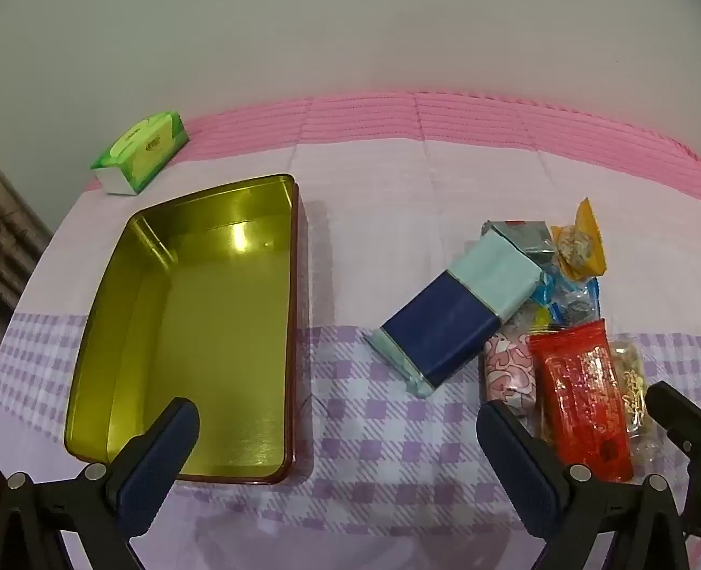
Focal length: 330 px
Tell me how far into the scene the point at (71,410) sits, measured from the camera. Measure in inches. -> It's 6.4 inches away.
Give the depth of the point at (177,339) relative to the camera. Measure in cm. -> The depth is 23.9 centimeters.
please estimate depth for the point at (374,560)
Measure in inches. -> Approximately 5.5 inches.
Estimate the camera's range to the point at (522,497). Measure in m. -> About 0.067 meters from the camera.
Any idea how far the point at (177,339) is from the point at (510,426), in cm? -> Roughly 24.5 centimeters in a straight line.
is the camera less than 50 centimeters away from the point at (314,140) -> yes
